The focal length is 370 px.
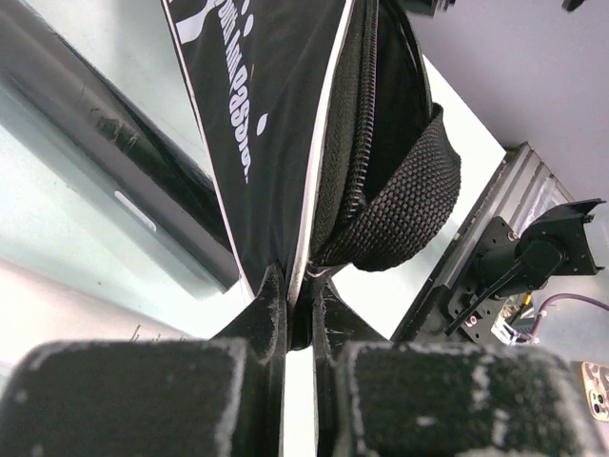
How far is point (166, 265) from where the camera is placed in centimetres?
32.4

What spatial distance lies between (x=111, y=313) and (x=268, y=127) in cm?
17.6

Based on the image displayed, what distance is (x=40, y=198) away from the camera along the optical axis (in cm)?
29.7

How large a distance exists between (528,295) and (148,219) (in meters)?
0.496

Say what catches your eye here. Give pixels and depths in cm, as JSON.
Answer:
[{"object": "black tube", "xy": [105, 162], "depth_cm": 28.8}, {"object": "black cover", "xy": [276, 124], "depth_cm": 14.8}]

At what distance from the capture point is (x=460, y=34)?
0.627 metres

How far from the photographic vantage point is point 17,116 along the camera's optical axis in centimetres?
30.9

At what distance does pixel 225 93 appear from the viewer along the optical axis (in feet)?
0.624

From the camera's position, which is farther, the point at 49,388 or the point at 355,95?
the point at 355,95

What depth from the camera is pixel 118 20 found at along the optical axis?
1.248 ft

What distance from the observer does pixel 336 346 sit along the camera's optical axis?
0.075 meters

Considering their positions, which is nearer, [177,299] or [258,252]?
[258,252]

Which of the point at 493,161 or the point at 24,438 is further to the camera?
the point at 493,161

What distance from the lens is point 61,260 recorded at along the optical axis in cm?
28.9

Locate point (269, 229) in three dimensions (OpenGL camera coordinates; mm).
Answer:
(-14, -1, -139)

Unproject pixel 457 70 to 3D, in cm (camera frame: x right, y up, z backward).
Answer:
(26.8, 28.0, -66.3)

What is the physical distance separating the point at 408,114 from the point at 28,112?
327mm

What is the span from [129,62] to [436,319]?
0.429 metres
